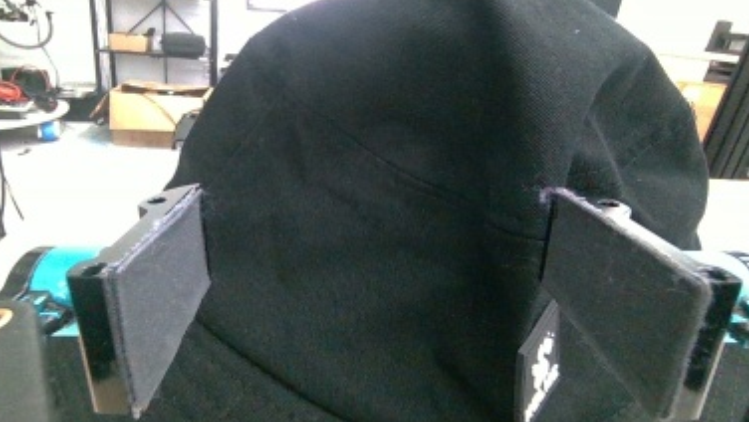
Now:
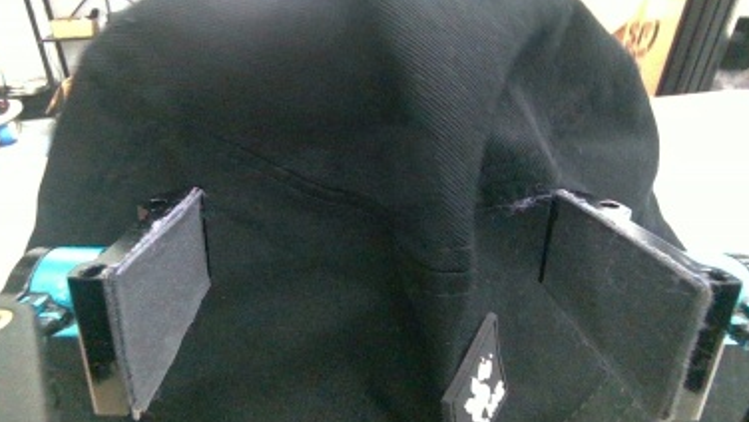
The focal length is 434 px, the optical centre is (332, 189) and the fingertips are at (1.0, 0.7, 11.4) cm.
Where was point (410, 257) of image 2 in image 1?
[501, 229]
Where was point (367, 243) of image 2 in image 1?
[449, 232]
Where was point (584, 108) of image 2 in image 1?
[645, 145]
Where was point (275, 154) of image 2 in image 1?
[378, 146]
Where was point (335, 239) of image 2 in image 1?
[419, 224]
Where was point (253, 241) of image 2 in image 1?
[350, 218]
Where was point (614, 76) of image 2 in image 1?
[673, 122]
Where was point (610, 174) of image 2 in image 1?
[664, 204]
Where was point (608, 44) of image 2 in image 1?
[671, 93]
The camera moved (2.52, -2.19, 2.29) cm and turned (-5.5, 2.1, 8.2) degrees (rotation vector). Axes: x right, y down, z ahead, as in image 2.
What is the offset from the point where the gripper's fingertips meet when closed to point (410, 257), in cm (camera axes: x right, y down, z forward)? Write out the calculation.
Match in image 1: (501, 229)
Lens distortion: small
Corrected for the turn = (501, 229) rotated by (5.5, -2.1, -8.2) degrees = (484, 164)
Shift in y = 164 − 257 = -93 px
Pixels from centre = 164 − 189 = -25 px
Depth = (focal length × move down − pixels from centre × move ahead) ÷ shift = (434 × (-2.19) − (-25) × 2.29) ÷ (-93) = (-950.46 − (-57.25)) ÷ (-93) = -893.21 ÷ (-93) = 9.6 cm
Right of the camera = (x − centre x) × depth ÷ focal length = (410 − 332) × 9.6 ÷ 434 = 1.7 cm
Down from the camera = (y − centre y) × depth ÷ focal length = (257 − 189) × 9.6 ÷ 434 = 1.5 cm
From the fingertips = (right, down, depth) − fingertips = (1.7, 1.5, 9.6) − (1.0, 0.7, 11.4) = (0.7, 0.8, -1.8) cm
Between the fingers? yes
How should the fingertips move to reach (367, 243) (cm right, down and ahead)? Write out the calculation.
Match in image 1: (449, 232)
Lens distortion: small
Corrected for the turn = (449, 232) rotated by (5.5, -2.1, -8.2) degrees = (434, 174)
Shift in y = 174 − 243 = -69 px
Pixels from centre = 174 − 189 = -15 px
Depth = (focal length × move down − pixels from centre × move ahead) ÷ shift = (434 × (-2.19) − (-15) × 2.29) ÷ (-69) = (-950.46 − (-34.35)) ÷ (-69) = -916.11 ÷ (-69) = 13.3 cm
Right of the camera = (x − centre x) × depth ÷ focal length = (367 − 332) × 13.3 ÷ 434 = 1.1 cm
Down from the camera = (y − centre y) × depth ÷ focal length = (243 − 189) × 13.3 ÷ 434 = 1.7 cm
From the fingertips = (right, down, depth) − fingertips = (1.1, 1.7, 13.3) − (1.0, 0.7, 11.4) = (0.1, 1.0, 1.9) cm
Between the fingers? no
